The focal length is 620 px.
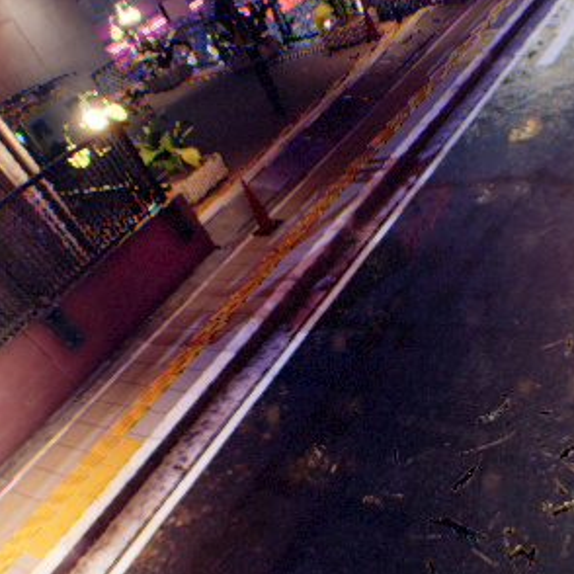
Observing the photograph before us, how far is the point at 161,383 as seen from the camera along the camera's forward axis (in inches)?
309

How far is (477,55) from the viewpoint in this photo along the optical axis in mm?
12569

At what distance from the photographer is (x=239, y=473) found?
244 inches

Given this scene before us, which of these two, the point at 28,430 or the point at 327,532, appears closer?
the point at 327,532

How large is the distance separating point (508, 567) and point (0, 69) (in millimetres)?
28272

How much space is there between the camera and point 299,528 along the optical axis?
5.24m

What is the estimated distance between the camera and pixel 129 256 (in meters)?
9.20

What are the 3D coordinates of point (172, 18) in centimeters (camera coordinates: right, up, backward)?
(-175, 435, -1212)

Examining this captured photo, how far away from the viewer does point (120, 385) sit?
27.1 ft

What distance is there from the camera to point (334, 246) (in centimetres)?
901

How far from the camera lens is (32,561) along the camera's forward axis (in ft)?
20.4

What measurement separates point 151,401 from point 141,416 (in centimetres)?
24

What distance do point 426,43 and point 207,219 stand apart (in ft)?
22.8

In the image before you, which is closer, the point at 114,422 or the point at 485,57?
the point at 114,422

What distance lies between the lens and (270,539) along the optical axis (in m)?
5.29

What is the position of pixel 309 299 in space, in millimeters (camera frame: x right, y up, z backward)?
(333, -213, -8316)

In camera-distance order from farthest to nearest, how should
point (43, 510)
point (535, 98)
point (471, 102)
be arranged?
point (471, 102), point (535, 98), point (43, 510)

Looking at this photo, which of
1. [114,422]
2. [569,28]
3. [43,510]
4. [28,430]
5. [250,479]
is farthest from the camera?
[569,28]

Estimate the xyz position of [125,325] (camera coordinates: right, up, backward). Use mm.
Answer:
(-2110, -606, -9103)

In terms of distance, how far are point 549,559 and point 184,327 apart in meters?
5.94

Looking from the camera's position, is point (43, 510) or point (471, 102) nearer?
point (43, 510)

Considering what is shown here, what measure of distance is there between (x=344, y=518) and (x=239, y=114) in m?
12.1

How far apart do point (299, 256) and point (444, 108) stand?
4292 mm
